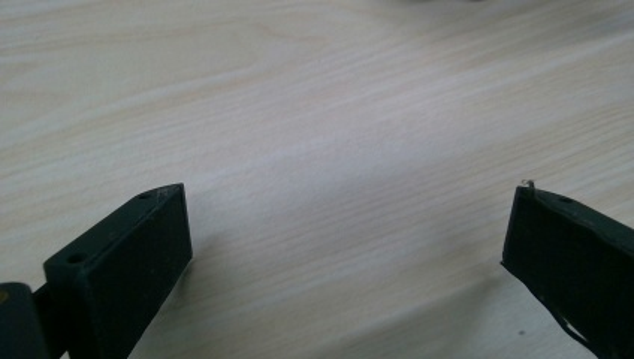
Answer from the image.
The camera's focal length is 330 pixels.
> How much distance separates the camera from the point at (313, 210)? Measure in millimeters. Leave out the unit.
109
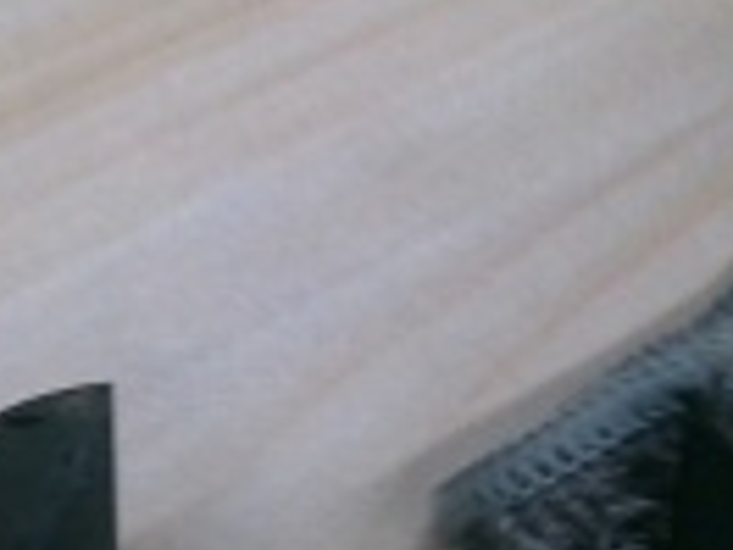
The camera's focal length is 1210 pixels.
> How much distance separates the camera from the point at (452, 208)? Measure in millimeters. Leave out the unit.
137
